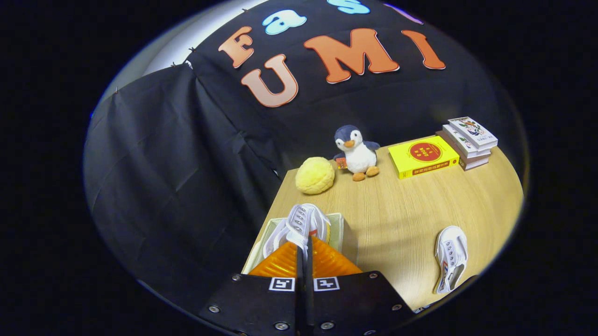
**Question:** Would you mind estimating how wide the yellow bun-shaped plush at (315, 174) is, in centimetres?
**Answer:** 14.2

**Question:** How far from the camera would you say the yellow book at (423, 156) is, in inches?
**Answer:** 16.4

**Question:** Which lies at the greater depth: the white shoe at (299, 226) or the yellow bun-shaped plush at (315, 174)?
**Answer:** yellow bun-shaped plush

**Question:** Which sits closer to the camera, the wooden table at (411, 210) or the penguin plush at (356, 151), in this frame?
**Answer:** wooden table

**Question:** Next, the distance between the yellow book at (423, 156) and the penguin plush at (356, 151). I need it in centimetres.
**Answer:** 25.2

